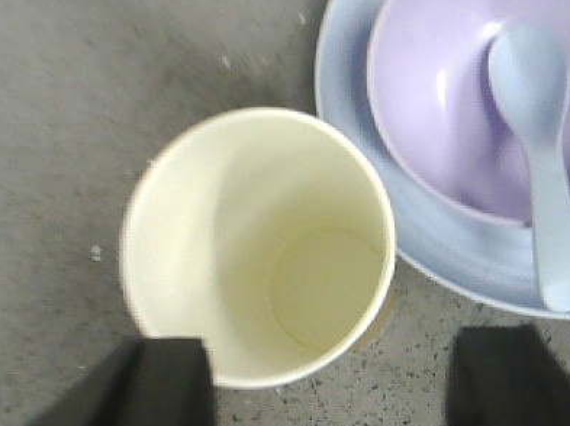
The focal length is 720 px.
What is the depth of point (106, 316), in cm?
36.9
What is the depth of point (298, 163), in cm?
25.9
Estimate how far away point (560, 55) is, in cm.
33.6
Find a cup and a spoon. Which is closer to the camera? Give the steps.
Cup: pixel (258, 231), depth ≈ 29.9 cm
Spoon: pixel (528, 68), depth ≈ 33.6 cm
Depths: 29.9 < 33.6
Closer: cup
